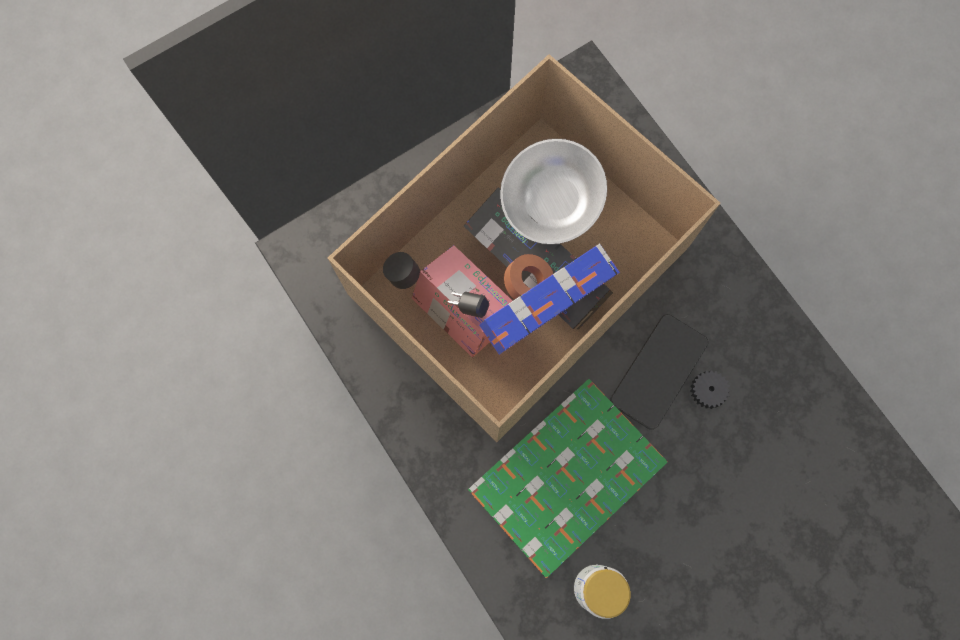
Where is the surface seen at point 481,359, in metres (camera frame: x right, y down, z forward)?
(0.002, 0.056, 1.192)

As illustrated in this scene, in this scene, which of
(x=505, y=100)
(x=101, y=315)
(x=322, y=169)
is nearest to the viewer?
(x=505, y=100)

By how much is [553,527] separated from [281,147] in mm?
818

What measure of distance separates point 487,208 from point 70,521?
4.815 feet

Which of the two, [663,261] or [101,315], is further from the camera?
[101,315]

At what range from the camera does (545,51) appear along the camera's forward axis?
2.34 m

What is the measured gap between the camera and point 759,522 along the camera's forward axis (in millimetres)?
1140

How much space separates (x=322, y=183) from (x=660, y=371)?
2.760ft

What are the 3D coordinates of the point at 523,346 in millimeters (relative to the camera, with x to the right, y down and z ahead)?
(62, 37, 1197)

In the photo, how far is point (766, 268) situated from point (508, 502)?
19.80 inches

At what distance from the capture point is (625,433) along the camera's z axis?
3.785ft

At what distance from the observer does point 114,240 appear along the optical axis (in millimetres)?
2208

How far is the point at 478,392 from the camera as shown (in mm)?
1181

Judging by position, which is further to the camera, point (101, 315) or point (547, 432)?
point (101, 315)

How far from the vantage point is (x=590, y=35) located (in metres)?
2.35

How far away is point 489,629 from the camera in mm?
1972

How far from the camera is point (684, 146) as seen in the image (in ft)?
7.45
